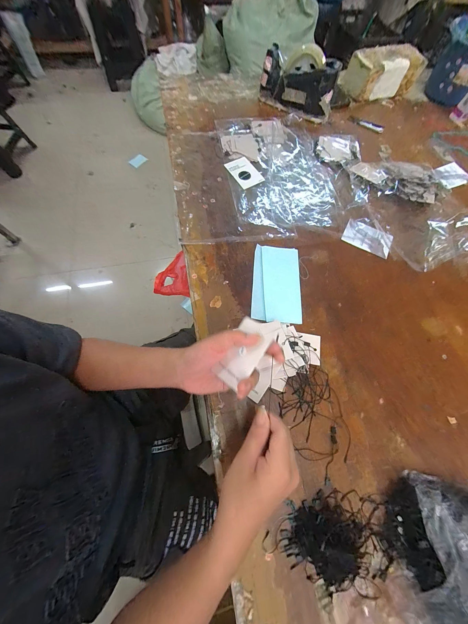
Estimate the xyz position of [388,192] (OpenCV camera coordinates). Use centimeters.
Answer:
(35.5, -27.4, 50.5)

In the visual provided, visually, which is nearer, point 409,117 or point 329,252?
point 329,252

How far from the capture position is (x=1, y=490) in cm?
18.3

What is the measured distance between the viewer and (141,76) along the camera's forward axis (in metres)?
1.412

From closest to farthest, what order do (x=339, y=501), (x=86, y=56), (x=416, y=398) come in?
(x=339, y=501), (x=416, y=398), (x=86, y=56)

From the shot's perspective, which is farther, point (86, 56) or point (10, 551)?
point (86, 56)

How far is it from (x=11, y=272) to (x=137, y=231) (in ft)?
2.251

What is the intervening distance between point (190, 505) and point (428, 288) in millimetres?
632

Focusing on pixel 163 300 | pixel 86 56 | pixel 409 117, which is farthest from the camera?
pixel 86 56

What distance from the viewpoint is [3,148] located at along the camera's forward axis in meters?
1.375

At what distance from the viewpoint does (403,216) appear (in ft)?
1.637

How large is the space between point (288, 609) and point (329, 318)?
0.385m

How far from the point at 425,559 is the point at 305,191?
64.1cm

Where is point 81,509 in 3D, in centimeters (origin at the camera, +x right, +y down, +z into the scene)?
(-17.0, 22.1, 24.6)

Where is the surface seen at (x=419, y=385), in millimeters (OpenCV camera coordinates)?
(308, 122, 365)

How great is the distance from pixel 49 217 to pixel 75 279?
0.613 meters

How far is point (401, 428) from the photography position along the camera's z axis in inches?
13.38

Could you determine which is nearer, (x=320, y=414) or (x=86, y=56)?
(x=320, y=414)

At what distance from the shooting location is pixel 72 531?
22.4 centimetres

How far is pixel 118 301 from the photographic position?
1230 mm

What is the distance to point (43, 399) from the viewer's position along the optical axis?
0.246 meters

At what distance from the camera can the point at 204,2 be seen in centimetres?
130.8

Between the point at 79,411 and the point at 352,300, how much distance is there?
0.490m
